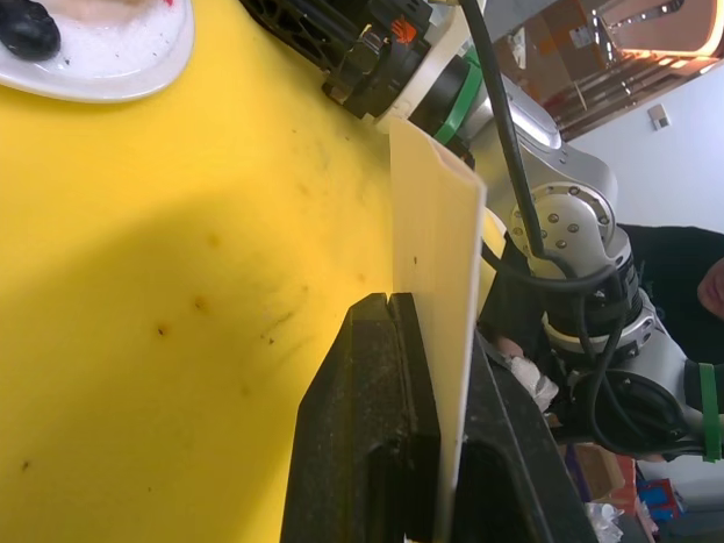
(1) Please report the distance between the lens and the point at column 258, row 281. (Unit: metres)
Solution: approximately 0.160 m
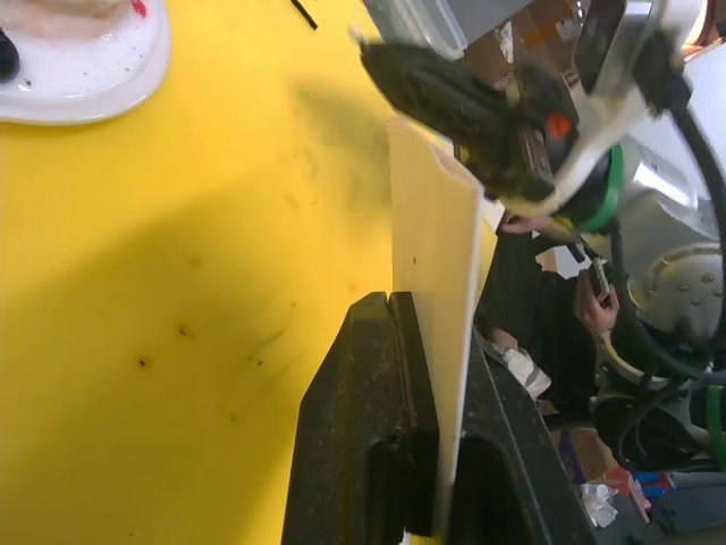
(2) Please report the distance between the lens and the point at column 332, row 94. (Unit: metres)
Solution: approximately 0.273 m
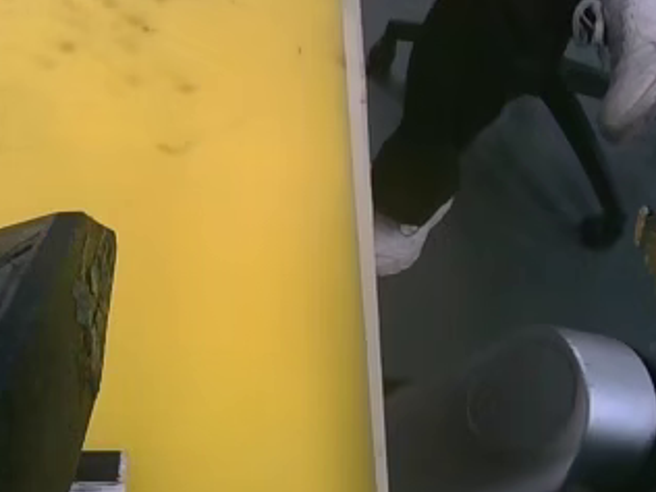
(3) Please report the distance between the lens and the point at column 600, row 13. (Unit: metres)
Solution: approximately 0.844 m
